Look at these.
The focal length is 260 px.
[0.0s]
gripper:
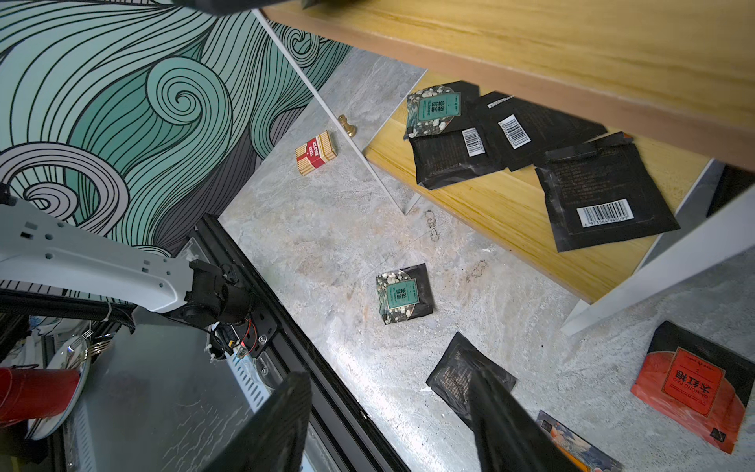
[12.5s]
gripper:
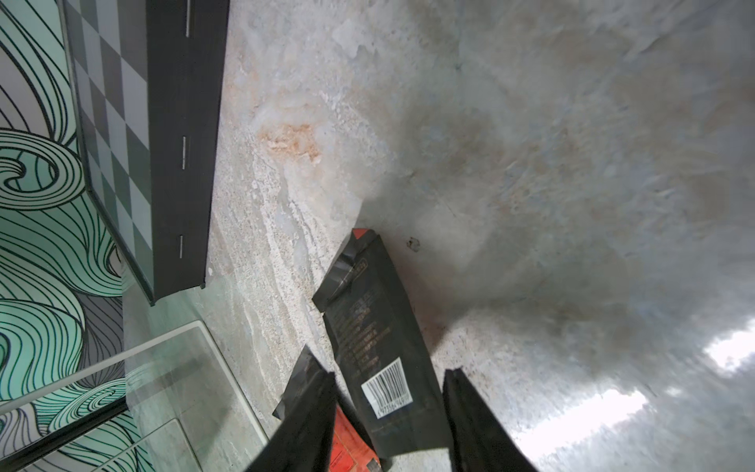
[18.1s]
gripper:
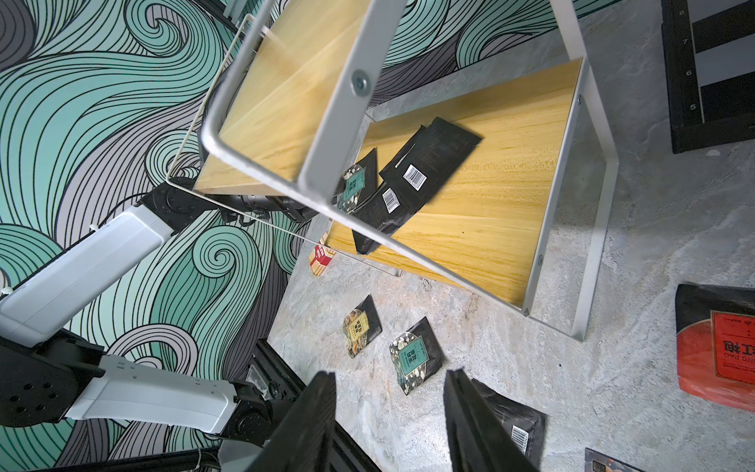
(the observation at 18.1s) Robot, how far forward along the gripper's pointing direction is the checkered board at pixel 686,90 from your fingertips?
The checkered board at pixel 686,90 is 227 millimeters ahead.
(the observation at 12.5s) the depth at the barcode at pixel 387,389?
It's roughly 107 millimeters from the lens.
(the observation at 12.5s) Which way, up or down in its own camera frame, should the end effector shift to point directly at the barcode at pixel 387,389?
Down, toward the barcode at pixel 387,389.
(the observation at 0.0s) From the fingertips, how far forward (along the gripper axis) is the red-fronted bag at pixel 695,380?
Approximately 121 millimeters.
